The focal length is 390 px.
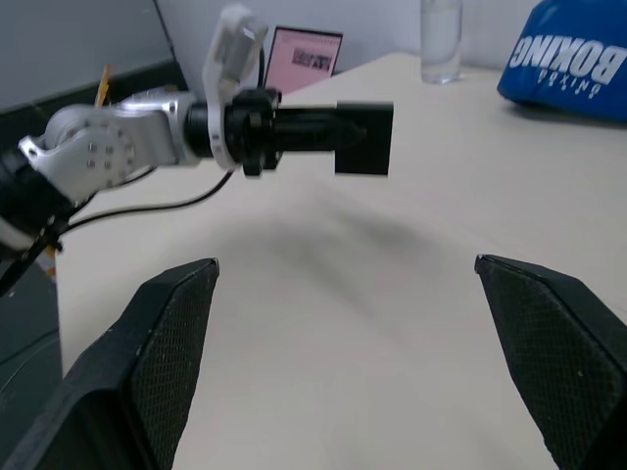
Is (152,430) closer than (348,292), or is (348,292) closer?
(152,430)

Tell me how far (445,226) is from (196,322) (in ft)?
1.056

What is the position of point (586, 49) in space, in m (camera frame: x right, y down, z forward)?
(0.324, -0.212, 0.437)

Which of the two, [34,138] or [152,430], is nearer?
[152,430]

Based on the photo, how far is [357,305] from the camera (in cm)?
31.0

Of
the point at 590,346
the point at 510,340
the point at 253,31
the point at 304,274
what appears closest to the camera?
the point at 590,346

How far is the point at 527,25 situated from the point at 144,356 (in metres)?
0.594

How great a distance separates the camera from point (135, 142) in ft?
0.943

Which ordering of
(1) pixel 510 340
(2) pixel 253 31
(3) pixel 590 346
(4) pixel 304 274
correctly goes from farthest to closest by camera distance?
(4) pixel 304 274 → (2) pixel 253 31 → (1) pixel 510 340 → (3) pixel 590 346

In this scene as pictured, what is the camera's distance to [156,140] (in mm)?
292

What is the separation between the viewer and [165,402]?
6.6cm

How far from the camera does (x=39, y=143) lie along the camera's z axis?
0.901 feet

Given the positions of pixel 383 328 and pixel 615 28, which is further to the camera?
pixel 615 28

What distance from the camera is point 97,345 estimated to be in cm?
6.5

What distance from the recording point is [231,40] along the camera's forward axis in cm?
24.7

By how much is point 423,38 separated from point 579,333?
69.1 cm

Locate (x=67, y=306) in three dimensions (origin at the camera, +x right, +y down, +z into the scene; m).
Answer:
(-0.238, 0.074, 0.385)

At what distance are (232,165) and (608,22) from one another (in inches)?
17.72

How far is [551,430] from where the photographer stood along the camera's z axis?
0.234ft

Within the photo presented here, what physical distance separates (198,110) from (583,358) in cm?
28.5

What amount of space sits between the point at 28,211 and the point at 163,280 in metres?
0.243

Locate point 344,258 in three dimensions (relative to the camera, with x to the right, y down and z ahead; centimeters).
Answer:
(3.6, 2.3, 35.6)

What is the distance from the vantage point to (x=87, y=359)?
62 millimetres
